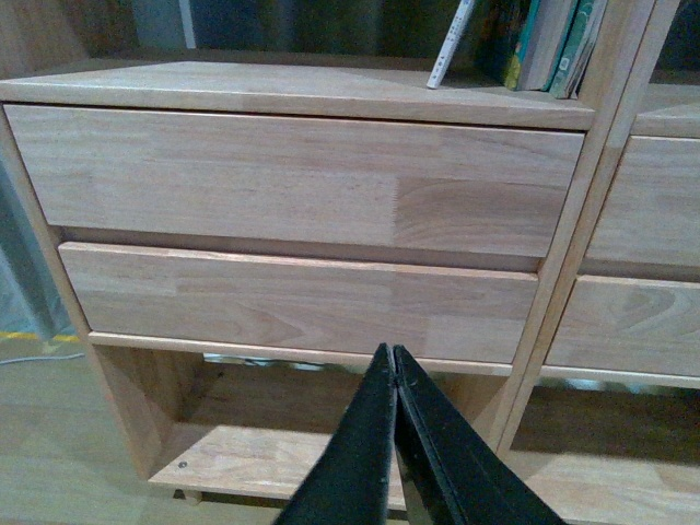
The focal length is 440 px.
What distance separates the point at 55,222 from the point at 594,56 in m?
0.568

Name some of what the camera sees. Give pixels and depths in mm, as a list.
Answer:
- wood floor (55, 461): 871 mm

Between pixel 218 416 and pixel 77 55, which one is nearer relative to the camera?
pixel 77 55

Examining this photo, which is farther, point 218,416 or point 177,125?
point 218,416

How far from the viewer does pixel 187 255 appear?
489mm

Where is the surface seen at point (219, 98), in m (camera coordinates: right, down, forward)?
(-0.117, -0.153, 0.391)

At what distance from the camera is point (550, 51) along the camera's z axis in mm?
412

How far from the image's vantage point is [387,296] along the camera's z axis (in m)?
0.495

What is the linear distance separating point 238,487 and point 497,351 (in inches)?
19.90

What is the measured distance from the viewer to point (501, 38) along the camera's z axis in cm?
48.1

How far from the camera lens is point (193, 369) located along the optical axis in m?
0.918

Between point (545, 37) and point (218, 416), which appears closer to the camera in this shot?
point (545, 37)

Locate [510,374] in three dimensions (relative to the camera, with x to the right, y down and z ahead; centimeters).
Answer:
(20.2, 13.3, 54.8)

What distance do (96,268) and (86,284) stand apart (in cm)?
3.3

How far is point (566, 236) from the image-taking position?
437 mm

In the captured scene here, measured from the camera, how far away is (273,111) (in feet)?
1.287

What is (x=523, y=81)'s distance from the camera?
433 millimetres

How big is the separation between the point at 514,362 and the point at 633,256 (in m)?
0.180
